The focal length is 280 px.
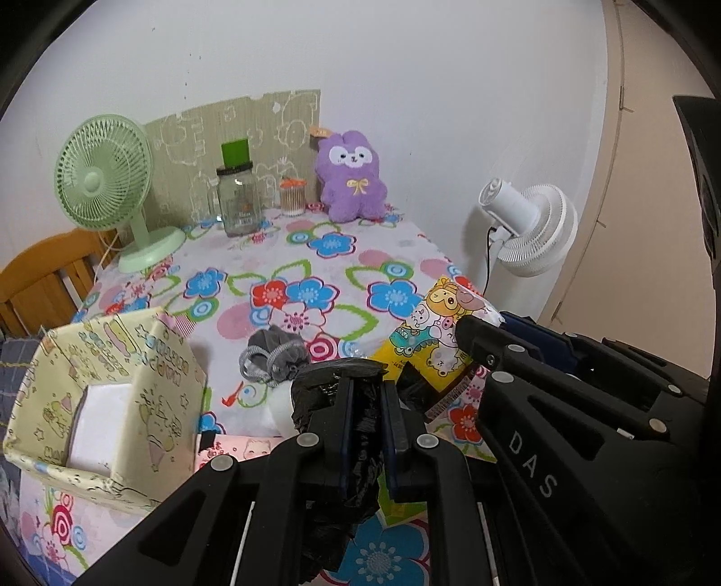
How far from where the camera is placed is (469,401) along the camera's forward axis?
0.243 m

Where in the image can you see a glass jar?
(236, 201)

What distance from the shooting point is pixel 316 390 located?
126 mm

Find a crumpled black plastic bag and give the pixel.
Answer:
[356, 442]

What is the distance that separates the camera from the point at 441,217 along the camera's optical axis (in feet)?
2.504

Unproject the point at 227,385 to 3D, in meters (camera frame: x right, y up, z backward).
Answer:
(-0.136, -0.070, -0.248)

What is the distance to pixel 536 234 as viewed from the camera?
0.591m

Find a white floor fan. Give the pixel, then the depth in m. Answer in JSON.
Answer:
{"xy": [531, 226], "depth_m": 0.605}

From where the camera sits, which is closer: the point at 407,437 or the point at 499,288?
the point at 407,437

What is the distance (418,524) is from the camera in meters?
0.160

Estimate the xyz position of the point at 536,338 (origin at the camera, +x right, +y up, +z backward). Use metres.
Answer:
(0.086, -0.012, -0.118)

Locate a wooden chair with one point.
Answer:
(40, 280)

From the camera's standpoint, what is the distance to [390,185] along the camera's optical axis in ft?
2.162

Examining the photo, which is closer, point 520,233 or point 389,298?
point 389,298

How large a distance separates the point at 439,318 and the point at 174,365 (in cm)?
20.2

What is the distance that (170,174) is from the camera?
46.6 cm

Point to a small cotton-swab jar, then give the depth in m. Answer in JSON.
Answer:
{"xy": [293, 199], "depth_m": 0.537}

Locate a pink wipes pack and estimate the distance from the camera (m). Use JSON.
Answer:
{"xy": [243, 449], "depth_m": 0.191}

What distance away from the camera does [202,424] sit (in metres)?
0.213

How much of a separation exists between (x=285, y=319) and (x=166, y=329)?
153 mm

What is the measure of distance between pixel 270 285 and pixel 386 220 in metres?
0.295
